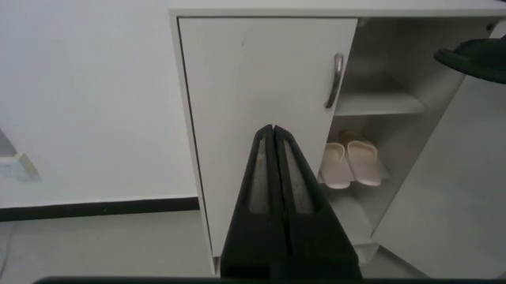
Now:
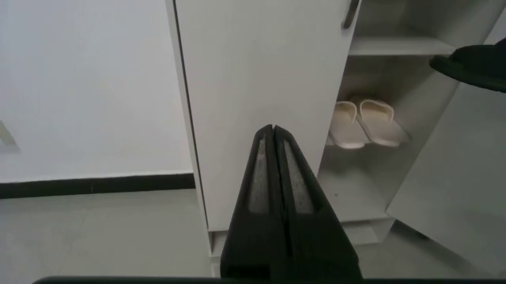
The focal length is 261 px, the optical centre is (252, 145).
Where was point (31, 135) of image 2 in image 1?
[52, 166]
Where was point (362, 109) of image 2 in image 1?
[349, 149]
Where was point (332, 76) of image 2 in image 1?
[319, 141]
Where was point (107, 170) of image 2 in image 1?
[119, 195]
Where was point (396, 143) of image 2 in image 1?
[377, 183]
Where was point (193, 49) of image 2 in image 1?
[203, 128]
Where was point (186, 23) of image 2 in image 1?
[199, 111]
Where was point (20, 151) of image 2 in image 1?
[42, 180]
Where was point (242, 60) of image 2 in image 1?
[243, 133]
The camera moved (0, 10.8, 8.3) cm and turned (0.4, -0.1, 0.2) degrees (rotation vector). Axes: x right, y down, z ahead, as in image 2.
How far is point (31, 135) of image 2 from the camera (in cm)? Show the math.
Same point in image 1: (52, 166)
Lens distortion: small
Without the rotation = (52, 166) rotated by (-0.4, 0.1, -0.2) degrees = (53, 169)
Disparity in y = 169 - 135 = 34 px
Pixels from centre = 169 - 145 = 24 px
Depth = (focal length * move down - pixels from centre * move ahead) / disparity = (261 * 10.8 - 24 * 8.3) / 34 = (2818.8 - 199.2) / 34 = 2619.6 / 34 = 77.0 cm
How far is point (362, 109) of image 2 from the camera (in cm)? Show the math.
Same point in image 1: (349, 149)
Lens distortion: small
Without the rotation = (349, 149) rotated by (-0.4, 0.1, -0.2) degrees = (350, 150)
Disparity in y = 150 - 109 = 41 px
Pixels from centre = 150 - 145 = 5 px
Depth = (focal length * move down - pixels from centre * move ahead) / disparity = (261 * 10.8 - 5 * 8.3) / 41 = (2818.8 - 41.5) / 41 = 2777.3 / 41 = 67.7 cm
